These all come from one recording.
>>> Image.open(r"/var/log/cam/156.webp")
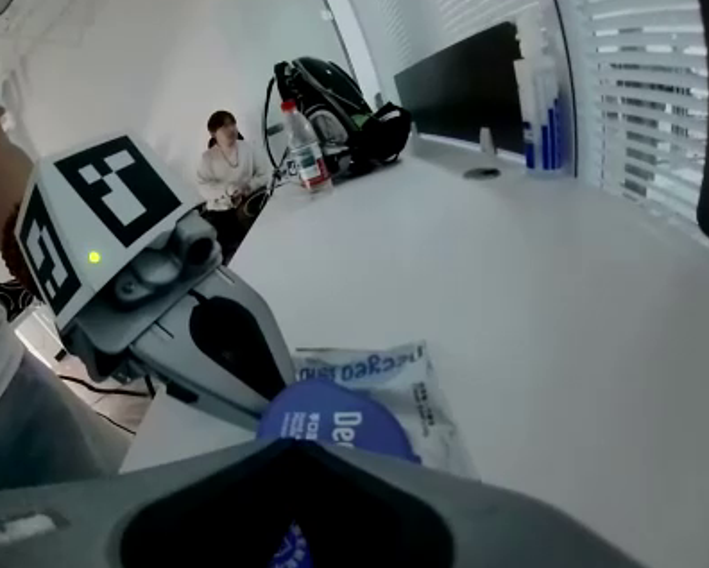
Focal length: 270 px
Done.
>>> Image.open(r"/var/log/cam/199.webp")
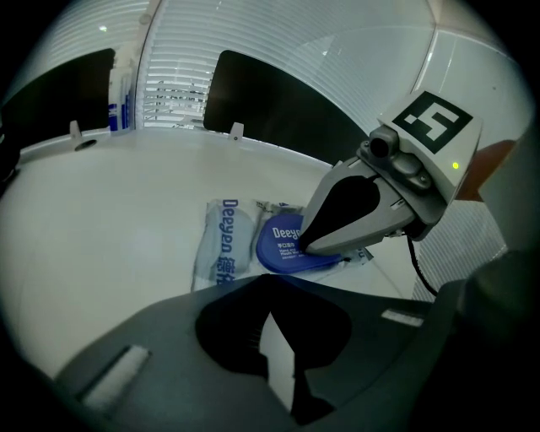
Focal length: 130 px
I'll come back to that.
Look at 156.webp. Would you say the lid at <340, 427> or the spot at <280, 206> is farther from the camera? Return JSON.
{"answer": "spot at <280, 206>"}
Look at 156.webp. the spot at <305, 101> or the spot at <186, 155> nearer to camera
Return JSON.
{"answer": "spot at <305, 101>"}
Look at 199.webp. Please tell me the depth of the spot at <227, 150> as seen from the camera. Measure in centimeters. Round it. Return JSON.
{"answer_cm": 29}
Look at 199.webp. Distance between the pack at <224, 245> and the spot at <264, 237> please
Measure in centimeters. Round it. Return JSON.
{"answer_cm": 4}
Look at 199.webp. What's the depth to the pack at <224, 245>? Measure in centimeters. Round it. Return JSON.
{"answer_cm": 12}
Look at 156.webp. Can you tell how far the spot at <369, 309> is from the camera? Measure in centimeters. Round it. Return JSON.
{"answer_cm": 24}
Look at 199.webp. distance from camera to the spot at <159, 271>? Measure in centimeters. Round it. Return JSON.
{"answer_cm": 8}
